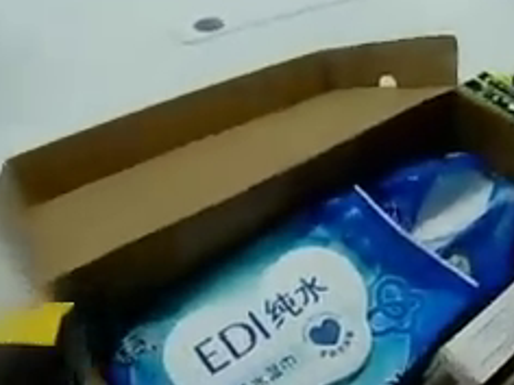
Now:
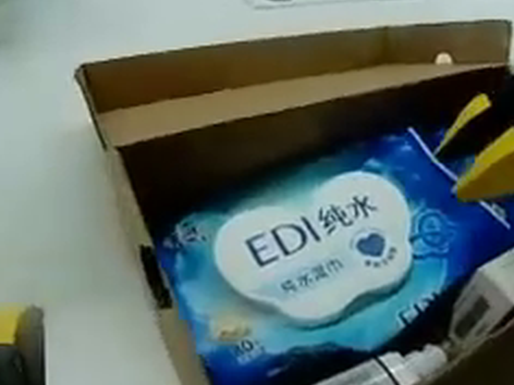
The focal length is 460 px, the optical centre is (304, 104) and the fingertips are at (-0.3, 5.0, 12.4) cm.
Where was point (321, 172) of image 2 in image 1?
[264, 255]
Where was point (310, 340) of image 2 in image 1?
out of view
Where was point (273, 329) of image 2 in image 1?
out of view
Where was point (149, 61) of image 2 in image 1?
[75, 142]
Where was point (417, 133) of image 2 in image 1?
[363, 190]
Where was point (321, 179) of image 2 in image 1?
[265, 263]
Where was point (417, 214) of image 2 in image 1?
[374, 284]
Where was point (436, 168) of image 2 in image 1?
[388, 226]
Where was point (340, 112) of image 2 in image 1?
[279, 182]
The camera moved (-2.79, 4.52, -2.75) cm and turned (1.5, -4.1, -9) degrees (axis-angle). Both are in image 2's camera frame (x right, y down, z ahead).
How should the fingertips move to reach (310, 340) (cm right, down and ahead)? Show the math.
Match in image 1: out of view, so can't triangulate
Depth by eye ≈ 19.0 cm
Right of the camera ≈ 0.3 cm
Down from the camera ≈ 10.7 cm
Offset = (right, down, depth) − fingertips = (0.3, 10.7, 19.0) − (-0.3, 5.0, 12.4) = (0.6, 5.7, 6.6) cm
Between the fingers? no
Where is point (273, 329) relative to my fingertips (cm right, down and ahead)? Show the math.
Match in image 1: out of view, so can't triangulate
Depth by eye ≈ 19.2 cm
Right of the camera ≈ -1.4 cm
Down from the camera ≈ 10.3 cm
Offset = (right, down, depth) − fingertips = (-1.4, 10.3, 19.2) − (-0.3, 5.0, 12.4) = (-1.1, 5.3, 6.8) cm
Between the fingers? no
